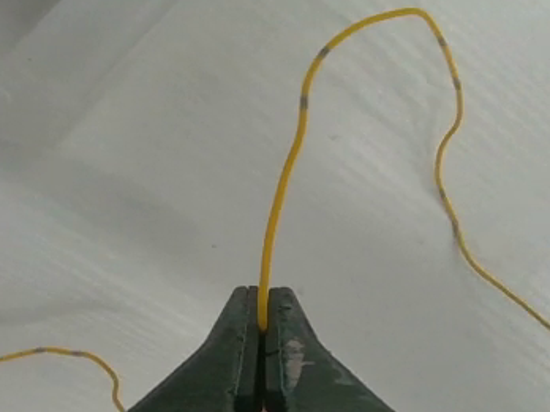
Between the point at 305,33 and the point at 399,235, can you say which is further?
the point at 399,235

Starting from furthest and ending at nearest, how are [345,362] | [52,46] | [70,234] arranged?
1. [345,362]
2. [70,234]
3. [52,46]

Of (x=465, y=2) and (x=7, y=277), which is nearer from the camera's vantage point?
(x=465, y=2)

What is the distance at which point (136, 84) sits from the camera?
19.7 cm

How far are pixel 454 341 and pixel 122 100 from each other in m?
0.137

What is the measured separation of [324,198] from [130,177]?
0.197ft

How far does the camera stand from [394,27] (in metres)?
0.197

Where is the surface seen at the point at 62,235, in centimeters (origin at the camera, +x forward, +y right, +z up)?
(21.3, -6.6, -0.9)

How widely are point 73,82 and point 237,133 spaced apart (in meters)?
0.049

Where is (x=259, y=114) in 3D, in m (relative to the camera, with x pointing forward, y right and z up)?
(0.203, -0.005, 0.027)

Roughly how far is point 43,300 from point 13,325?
0.046ft

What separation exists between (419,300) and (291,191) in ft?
0.194

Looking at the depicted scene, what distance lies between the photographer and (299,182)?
0.211m

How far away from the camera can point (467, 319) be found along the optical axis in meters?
0.233

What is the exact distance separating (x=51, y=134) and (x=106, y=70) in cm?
2.6

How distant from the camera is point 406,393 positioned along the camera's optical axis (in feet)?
0.797

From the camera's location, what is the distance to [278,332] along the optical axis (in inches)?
4.38

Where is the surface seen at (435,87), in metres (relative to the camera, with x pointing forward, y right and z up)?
(0.204, 0.048, 0.035)

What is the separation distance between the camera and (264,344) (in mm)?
106

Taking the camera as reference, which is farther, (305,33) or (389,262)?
(389,262)

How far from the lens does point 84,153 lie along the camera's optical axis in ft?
0.669

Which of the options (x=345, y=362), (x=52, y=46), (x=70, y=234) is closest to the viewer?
(x=52, y=46)

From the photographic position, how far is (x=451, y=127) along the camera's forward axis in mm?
209
